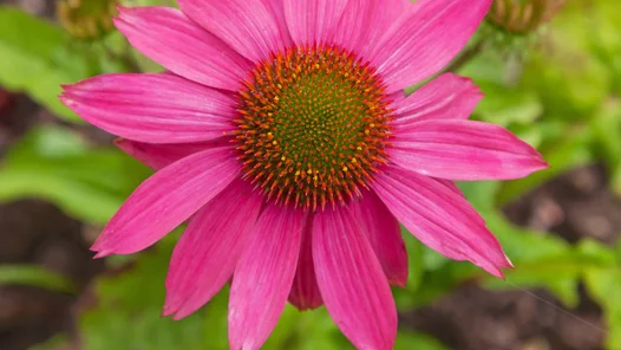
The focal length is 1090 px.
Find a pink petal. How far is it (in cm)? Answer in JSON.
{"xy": [151, 108], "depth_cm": 24.3}
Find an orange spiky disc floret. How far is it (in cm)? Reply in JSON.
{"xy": [312, 125], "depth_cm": 25.3}
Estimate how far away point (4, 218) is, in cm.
41.9
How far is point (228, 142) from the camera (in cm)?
25.6
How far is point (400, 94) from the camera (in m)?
0.27
